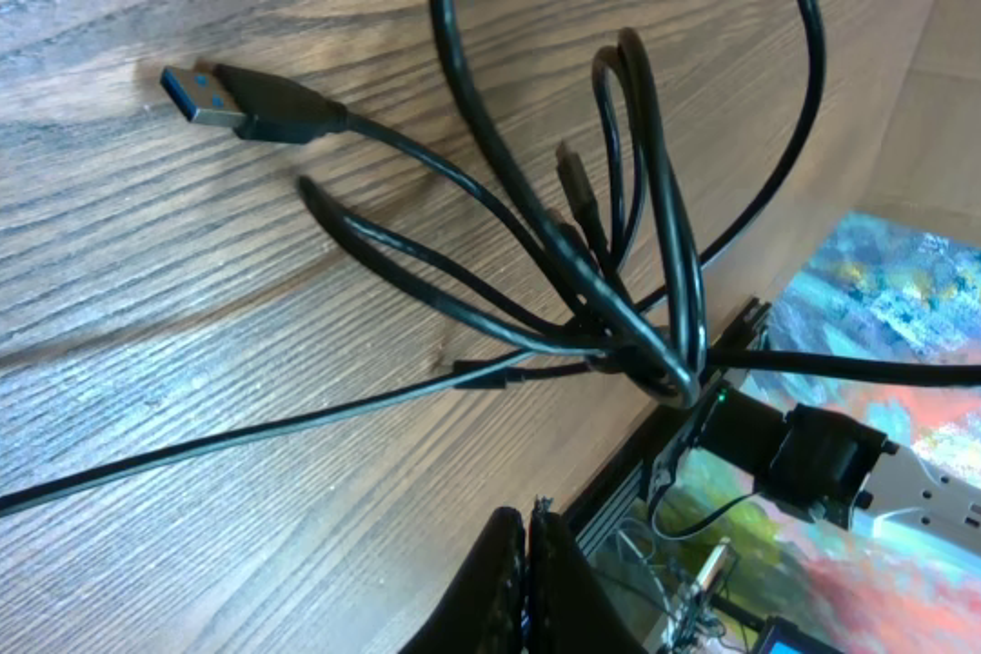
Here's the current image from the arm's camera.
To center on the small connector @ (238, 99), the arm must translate left.
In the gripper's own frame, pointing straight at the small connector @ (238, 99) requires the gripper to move up.
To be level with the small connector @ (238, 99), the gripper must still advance 7cm.
